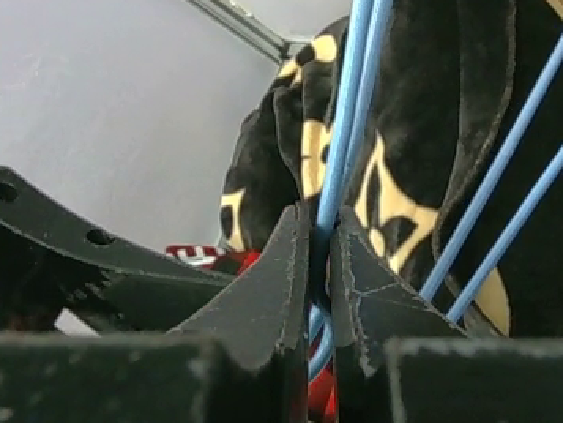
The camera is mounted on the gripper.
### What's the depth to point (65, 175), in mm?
About 826 millimetres.

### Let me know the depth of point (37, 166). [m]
About 0.802 metres.

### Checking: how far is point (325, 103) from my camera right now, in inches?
About 26.1 inches.

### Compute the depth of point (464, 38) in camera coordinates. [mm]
About 442 millimetres.

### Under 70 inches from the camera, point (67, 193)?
Yes.

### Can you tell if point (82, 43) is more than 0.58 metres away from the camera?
Yes.

